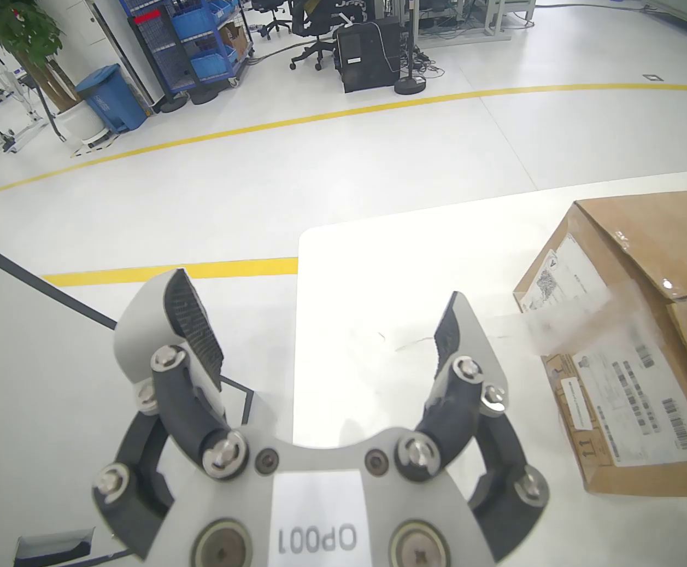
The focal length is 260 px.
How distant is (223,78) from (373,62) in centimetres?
155.9

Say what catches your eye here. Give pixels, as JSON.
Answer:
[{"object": "clear strip", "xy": [575, 323]}]

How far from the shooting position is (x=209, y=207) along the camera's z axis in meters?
1.54

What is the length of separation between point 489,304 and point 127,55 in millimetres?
3562

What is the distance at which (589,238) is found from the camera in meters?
0.23

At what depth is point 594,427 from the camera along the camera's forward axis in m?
0.24

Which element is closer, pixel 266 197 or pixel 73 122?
pixel 266 197

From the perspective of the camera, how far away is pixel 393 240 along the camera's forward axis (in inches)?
18.02

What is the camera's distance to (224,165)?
1777 millimetres

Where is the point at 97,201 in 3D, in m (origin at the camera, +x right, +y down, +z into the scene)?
(-1.826, -0.607, 1.747)

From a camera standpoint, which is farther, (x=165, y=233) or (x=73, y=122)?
(x=73, y=122)

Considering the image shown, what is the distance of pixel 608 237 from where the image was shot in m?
0.22

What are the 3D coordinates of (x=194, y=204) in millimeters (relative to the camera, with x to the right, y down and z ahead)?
(-933, -494, 1568)

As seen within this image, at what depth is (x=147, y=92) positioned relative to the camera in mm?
2395

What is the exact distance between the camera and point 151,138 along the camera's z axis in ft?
7.27

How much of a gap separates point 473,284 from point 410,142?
1567 mm

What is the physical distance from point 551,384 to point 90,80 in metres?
3.65

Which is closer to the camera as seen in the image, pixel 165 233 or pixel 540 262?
pixel 540 262
